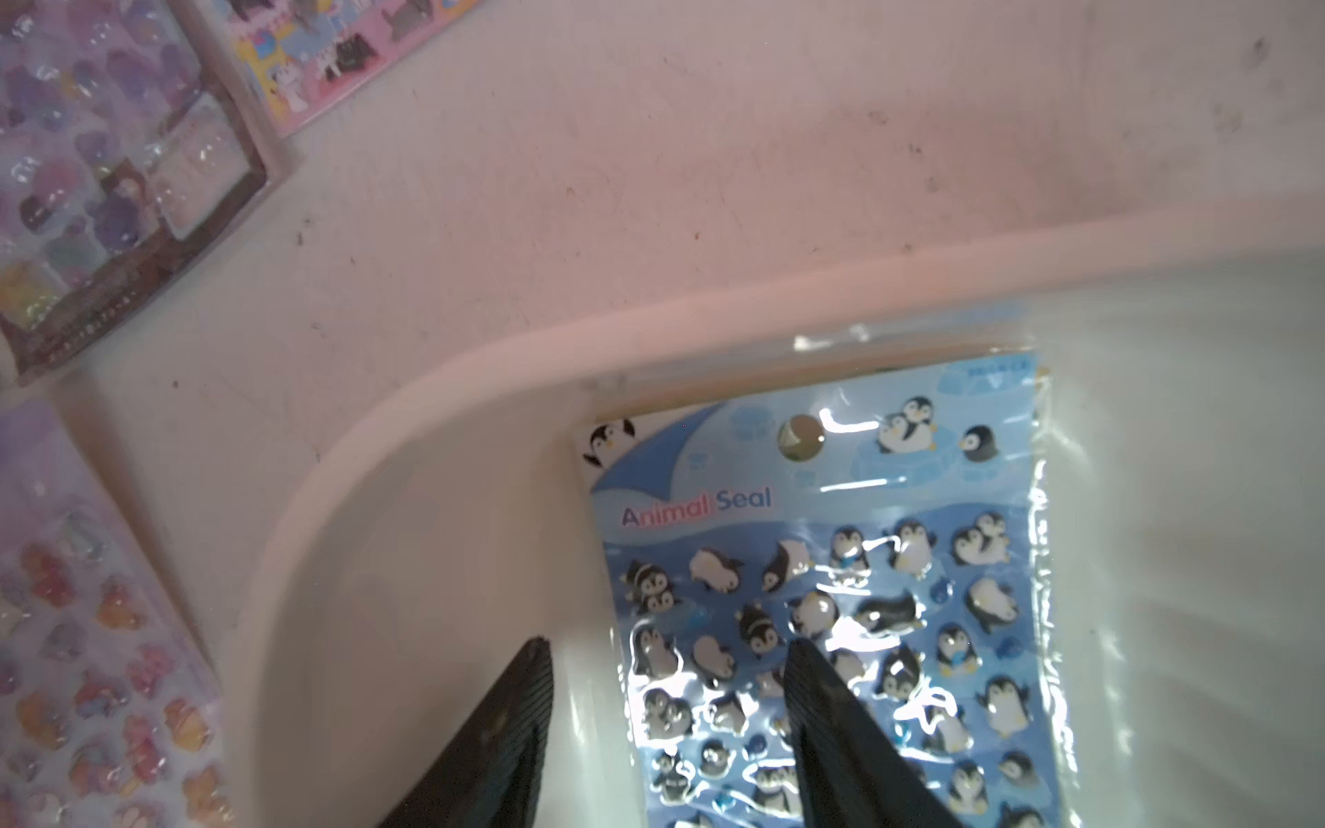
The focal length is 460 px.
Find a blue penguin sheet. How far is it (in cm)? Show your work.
Location: (825, 513)
Opposite edges: (616, 611), (1032, 590)
Size in pixels = sqrt((1032 - 616)**2 + (611 - 590)**2) = 417 px
Real size ~ 9.5 cm
Depth = focal length * real size / size in pixels = 460 * 9.5 / 417 = 10.5 cm
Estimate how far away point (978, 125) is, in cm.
10.8
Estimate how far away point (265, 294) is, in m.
0.126
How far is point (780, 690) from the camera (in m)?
0.109
